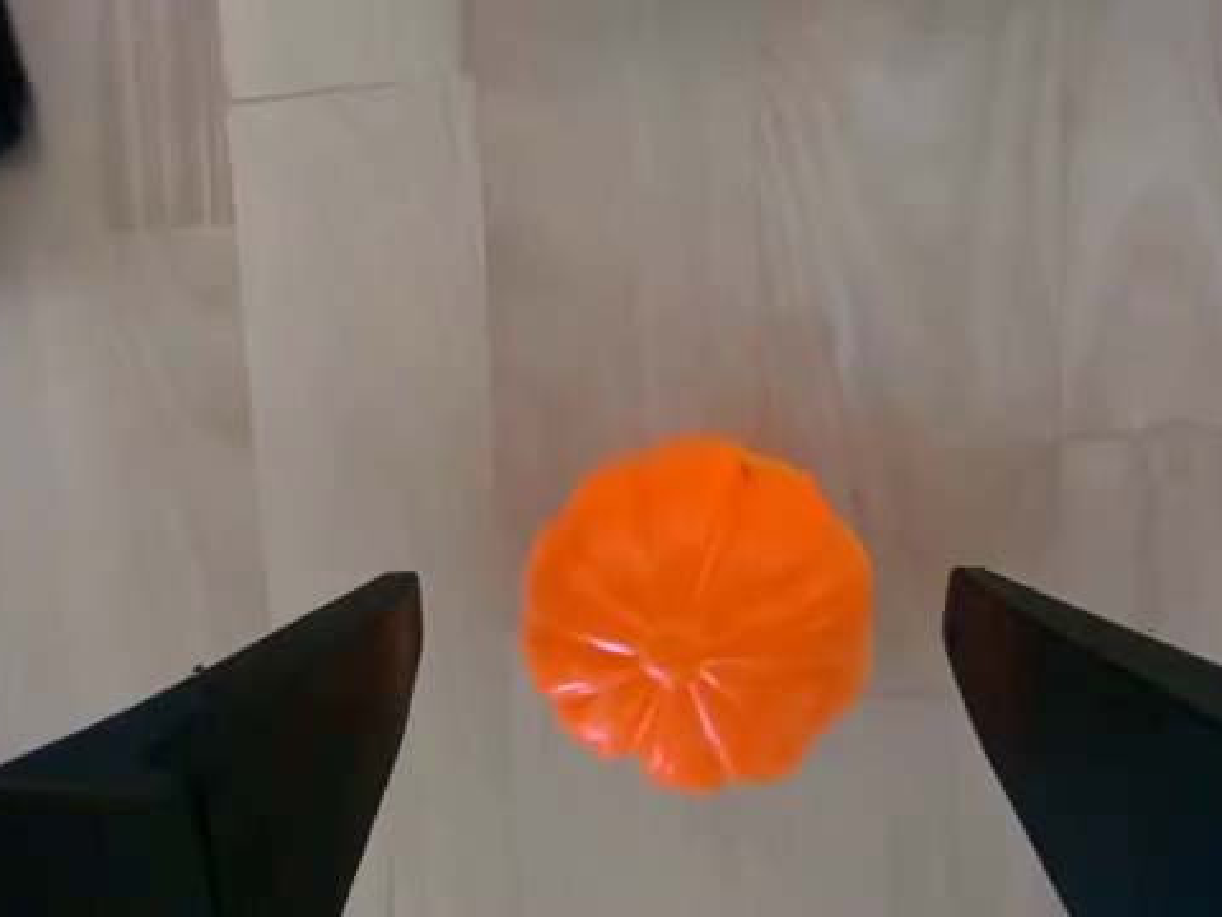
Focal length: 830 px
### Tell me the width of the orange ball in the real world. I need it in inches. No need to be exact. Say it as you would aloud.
Two inches

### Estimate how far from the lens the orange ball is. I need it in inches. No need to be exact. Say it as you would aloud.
Four inches

